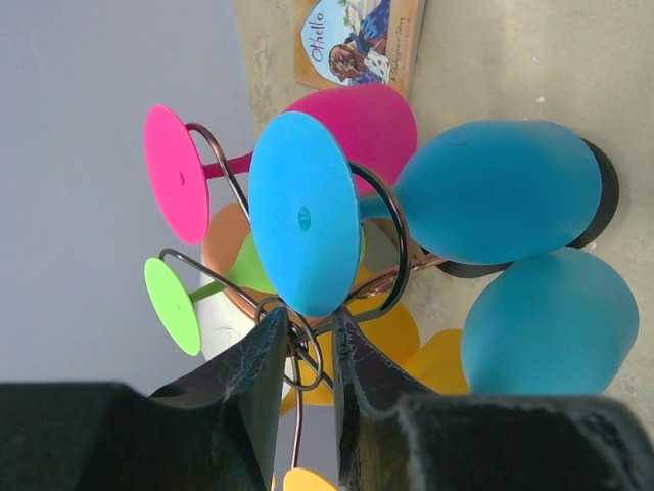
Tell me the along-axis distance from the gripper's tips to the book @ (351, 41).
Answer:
around 442 millimeters
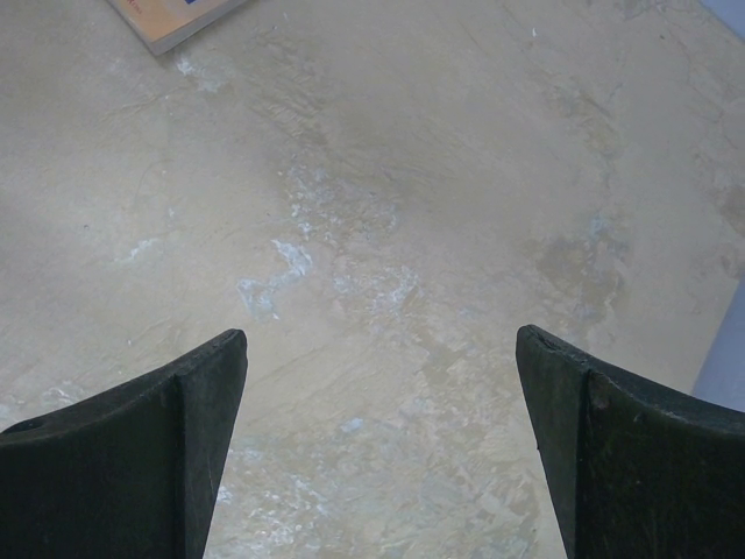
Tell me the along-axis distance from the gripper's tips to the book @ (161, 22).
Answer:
around 246 millimeters
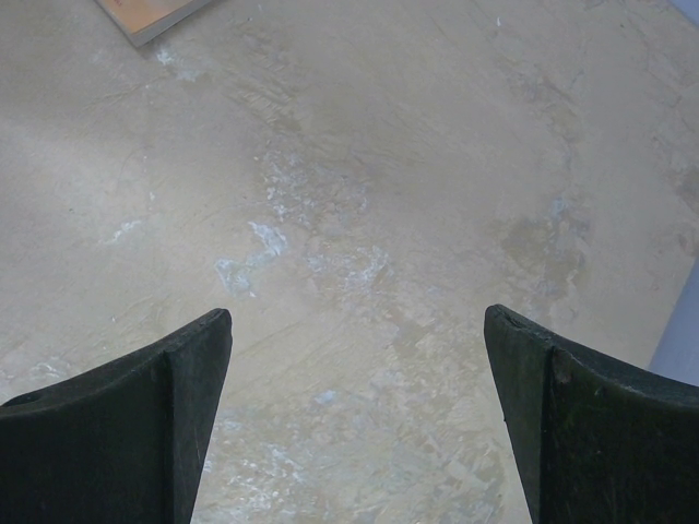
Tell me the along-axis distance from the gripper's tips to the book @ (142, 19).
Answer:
around 241 millimeters
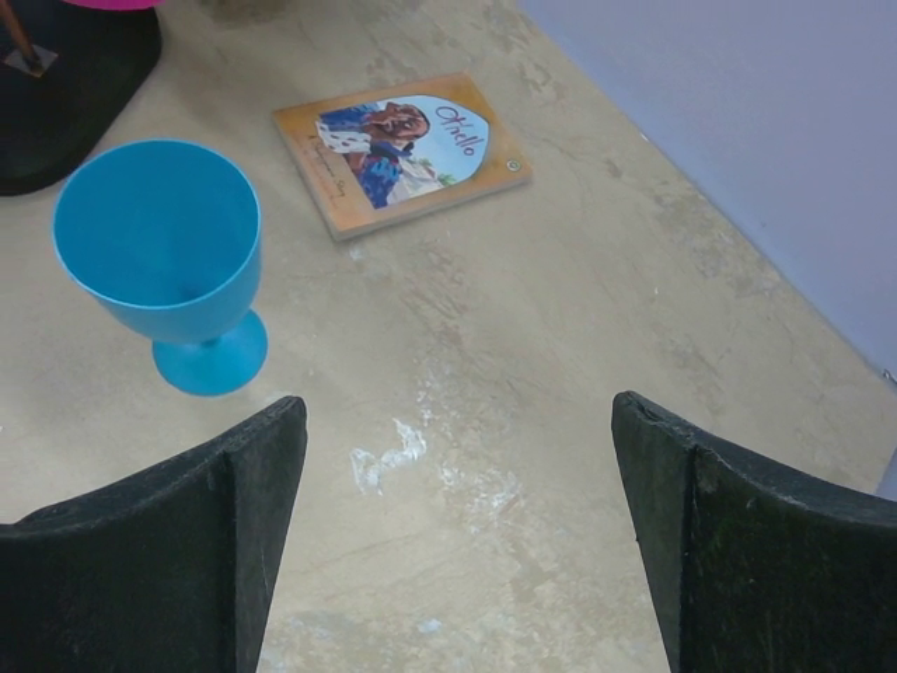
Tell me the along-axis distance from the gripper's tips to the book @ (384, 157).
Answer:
around 338 millimeters
